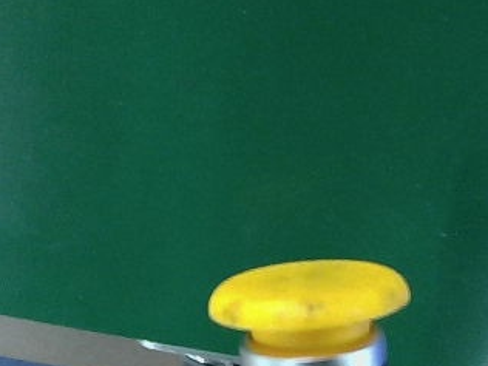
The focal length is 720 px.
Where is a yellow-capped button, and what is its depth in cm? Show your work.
Location: (303, 308)
Edge pixels: (209, 312), (406, 302)
Size in pixels = √((406 − 209)² + (312 − 302)²) = 197 px
Actual size ≈ 4.3 cm
Distance from the camera = focal length × actual size ÷ size in pixels = 720 × 4.3 ÷ 197 = 15.7 cm
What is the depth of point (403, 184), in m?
0.230
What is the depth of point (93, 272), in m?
0.232
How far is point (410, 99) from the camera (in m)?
0.225
